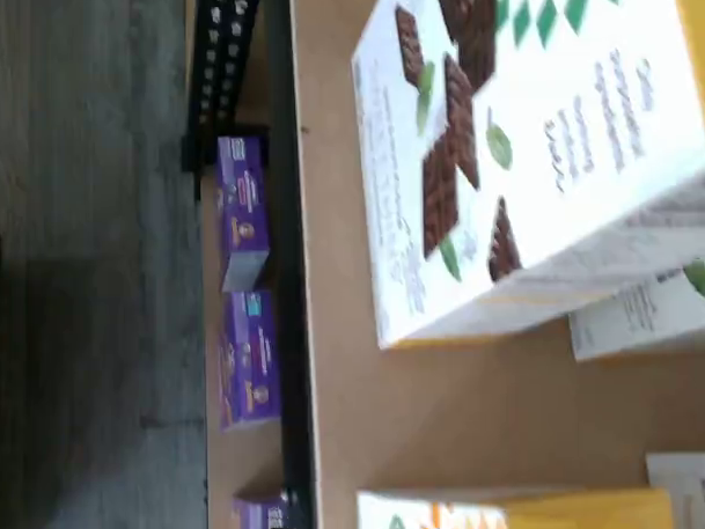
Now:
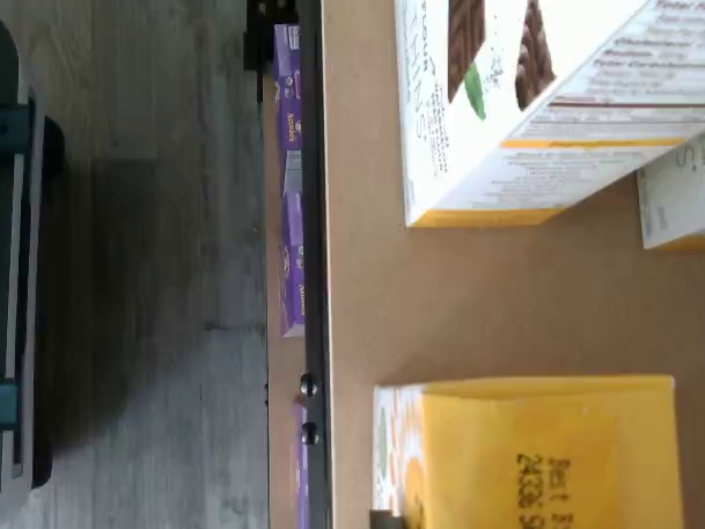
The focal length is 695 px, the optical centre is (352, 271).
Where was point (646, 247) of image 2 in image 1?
[578, 358]
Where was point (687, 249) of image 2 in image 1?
[609, 361]
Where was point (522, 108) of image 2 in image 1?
[494, 281]
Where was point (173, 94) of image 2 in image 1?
[110, 194]
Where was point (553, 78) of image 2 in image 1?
[520, 267]
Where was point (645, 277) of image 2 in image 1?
[577, 385]
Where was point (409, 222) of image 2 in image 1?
[383, 346]
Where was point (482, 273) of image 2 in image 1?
[445, 387]
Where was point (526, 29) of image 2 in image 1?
[496, 229]
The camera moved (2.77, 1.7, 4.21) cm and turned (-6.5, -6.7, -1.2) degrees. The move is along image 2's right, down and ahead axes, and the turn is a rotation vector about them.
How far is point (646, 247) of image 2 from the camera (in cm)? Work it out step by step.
Same point in image 1: (578, 358)
Lens distortion: small
Corrected for the turn = (578, 358) rotated by (6.5, 6.7, 1.2) degrees = (668, 287)
Parallax in y = 287 − 247 = 40 px
Pixels from centre = 287 − 271 = 16 px
Depth = (focal length × move down − pixels from centre × move ahead) ÷ parallax = (695 × 1.7 − 16 × 4.21) ÷ 40 = (1181.5 − 67.36) ÷ 40 = 1114.14 ÷ 40 = 27.9 cm
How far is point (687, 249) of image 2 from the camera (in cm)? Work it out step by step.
Same point in image 1: (609, 361)
Lens distortion: small
Corrected for the turn = (609, 361) rotated by (6.5, 6.7, 1.2) degrees = (702, 291)
Parallax in y = 291 − 249 = 42 px
Pixels from centre = 291 − 271 = 20 px
Depth = (focal length × move down − pixels from centre × move ahead) ÷ parallax = (695 × 1.7 − 20 × 4.21) ÷ 42 = (1181.5 − 84.2) ÷ 42 = 1097.3 ÷ 42 = 26.1 cm
